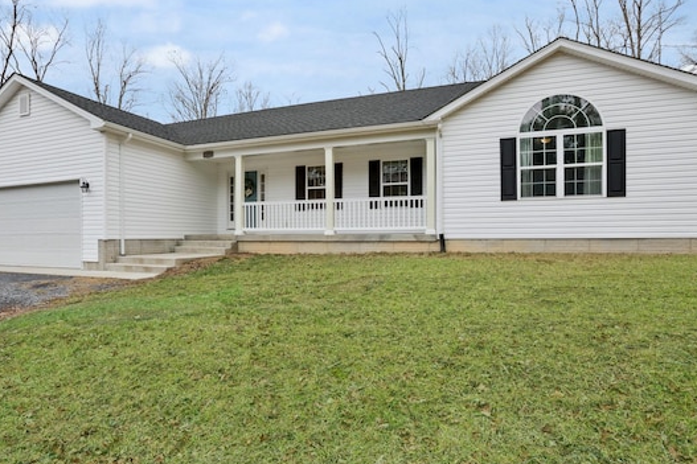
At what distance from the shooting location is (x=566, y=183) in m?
8.93

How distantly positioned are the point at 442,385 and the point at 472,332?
107 centimetres

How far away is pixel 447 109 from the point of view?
370 inches

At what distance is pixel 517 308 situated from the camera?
4.59 meters

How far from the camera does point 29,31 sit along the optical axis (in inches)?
767

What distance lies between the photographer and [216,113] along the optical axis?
83.6 ft

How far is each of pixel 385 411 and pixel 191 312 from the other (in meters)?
3.07

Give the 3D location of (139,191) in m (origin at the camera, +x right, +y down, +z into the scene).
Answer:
(-5.58, -1.10, 10.39)

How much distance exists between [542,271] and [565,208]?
9.90ft

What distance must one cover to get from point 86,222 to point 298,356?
893 centimetres

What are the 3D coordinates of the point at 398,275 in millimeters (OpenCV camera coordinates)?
(800, 703, 6714)

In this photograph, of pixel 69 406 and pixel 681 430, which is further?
pixel 69 406

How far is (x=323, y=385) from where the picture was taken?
3.01 m

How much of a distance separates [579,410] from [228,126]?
42.1 ft

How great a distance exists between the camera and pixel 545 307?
15.2ft

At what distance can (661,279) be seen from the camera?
5.83 m

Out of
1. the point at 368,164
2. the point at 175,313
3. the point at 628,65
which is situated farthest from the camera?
the point at 368,164

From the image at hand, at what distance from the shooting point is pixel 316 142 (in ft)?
35.0

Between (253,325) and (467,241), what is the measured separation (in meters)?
6.55

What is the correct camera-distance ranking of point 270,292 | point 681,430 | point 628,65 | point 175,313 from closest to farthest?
point 681,430
point 175,313
point 270,292
point 628,65

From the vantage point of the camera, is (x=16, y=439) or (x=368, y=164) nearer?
(x=16, y=439)

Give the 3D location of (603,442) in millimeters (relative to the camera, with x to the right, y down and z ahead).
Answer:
(1380, 1139, 2352)
